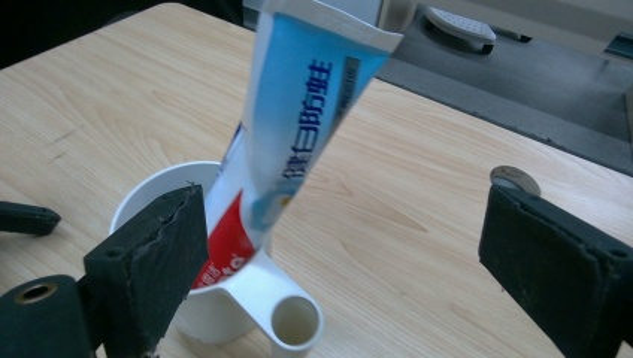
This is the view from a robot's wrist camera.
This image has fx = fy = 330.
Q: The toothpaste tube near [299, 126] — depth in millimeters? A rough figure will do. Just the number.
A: 109
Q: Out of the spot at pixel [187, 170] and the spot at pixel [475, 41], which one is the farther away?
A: spot at pixel [475, 41]
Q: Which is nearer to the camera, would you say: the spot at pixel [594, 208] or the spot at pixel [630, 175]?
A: spot at pixel [594, 208]
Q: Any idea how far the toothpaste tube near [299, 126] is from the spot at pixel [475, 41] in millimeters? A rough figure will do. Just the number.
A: 1884
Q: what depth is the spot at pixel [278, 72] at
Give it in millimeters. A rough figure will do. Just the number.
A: 99
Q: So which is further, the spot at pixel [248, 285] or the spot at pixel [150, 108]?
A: spot at pixel [150, 108]
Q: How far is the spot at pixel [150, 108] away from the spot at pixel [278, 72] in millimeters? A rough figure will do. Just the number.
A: 302
